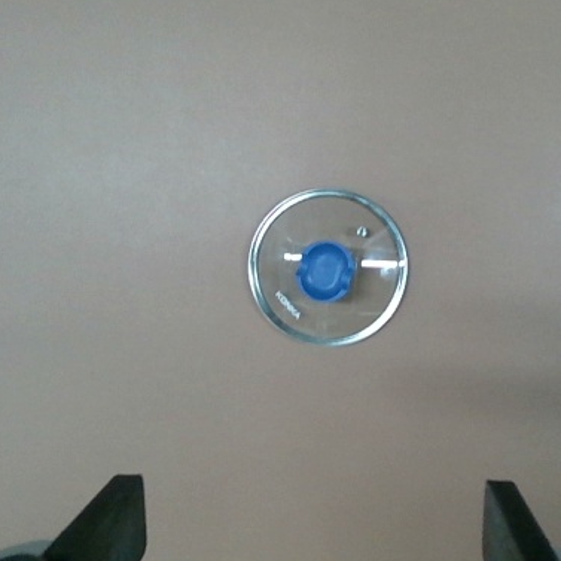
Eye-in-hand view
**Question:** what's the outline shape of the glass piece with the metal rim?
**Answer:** Round, like a disc

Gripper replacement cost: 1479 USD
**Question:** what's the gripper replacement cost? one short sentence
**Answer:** The gripper replacement costs 1479 USD.

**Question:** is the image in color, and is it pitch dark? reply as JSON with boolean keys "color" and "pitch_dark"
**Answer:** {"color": true, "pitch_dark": false}

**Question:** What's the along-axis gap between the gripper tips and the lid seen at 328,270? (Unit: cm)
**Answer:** about 41.6 cm

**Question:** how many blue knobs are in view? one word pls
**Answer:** One

